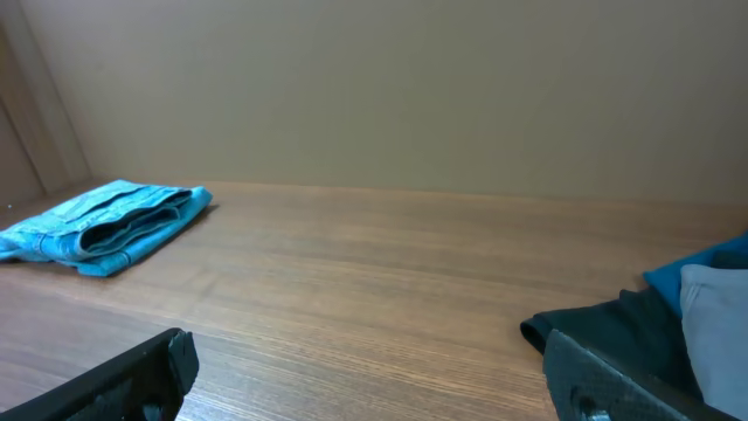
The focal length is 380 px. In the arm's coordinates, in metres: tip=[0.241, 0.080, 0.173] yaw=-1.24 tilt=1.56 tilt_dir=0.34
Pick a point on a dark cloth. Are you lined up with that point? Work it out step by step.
Dark cloth: pixel (627, 326)
Going straight down, the gripper lands: below the picture
Error right in the picture ≈ 0.204 m
Error up in the picture ≈ 0.181 m
Picture right, in the arm's axes = (cos(yaw), sin(yaw)) = (cos(-1.24), sin(-1.24)) = (0.325, -0.946)
Picture up, in the arm's axes = (-sin(yaw), cos(yaw)) = (0.946, 0.325)
Move = error right × picture right + error up × picture up = 0.204 × (0.325, -0.946) + 0.181 × (0.946, 0.325) = (0.238, -0.134) m
New position = tip + move = (0.241, 0.080) + (0.238, -0.134) = (0.479, -0.054) m
Length of the move = √(0.238² + (-0.134)²) = 0.273 m
Lined up (within 0.02 m)? 0.273 ≥ 0.02, so no
